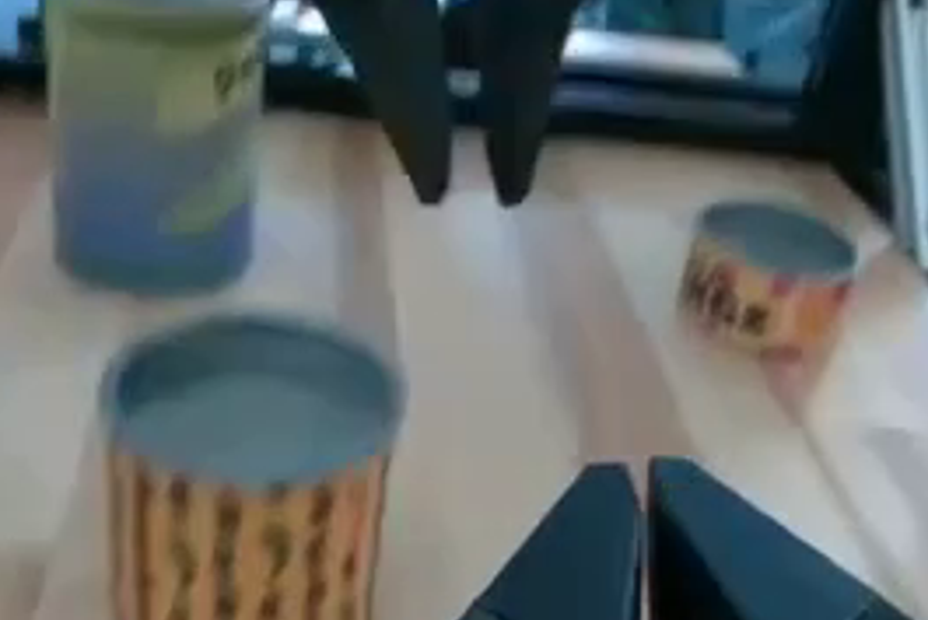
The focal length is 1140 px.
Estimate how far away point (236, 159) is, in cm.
36.5
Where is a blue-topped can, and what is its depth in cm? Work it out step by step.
Pixel: (159, 8)
Opposite edges: (50, 115), (257, 115)
Apparent size = 257 − 50 = 207 px
Actual size ≈ 6.2 cm
Distance = focal length × actual size ÷ apparent size = 1140 × 6.2 ÷ 207 = 34.1 cm
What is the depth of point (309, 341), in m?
0.256
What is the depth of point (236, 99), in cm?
35.3
